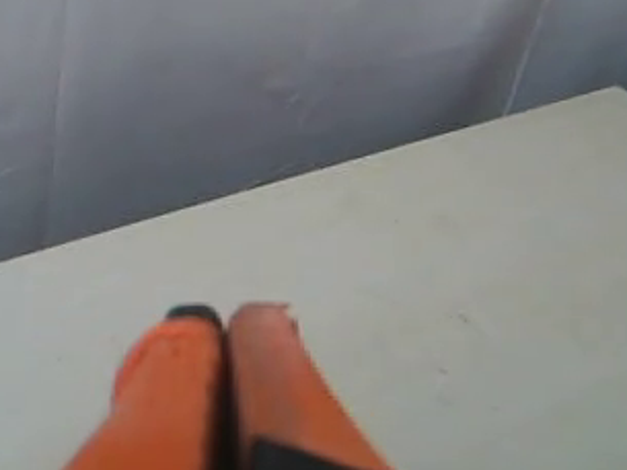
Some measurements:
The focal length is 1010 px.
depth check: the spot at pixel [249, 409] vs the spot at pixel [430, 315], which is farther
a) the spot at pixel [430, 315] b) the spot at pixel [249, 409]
a)
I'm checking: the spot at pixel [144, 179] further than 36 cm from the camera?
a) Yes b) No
a)
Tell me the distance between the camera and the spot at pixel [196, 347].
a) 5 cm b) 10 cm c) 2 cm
b)
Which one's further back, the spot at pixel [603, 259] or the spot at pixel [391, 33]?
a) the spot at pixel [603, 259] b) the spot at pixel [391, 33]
b)
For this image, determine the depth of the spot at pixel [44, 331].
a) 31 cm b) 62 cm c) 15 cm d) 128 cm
b)
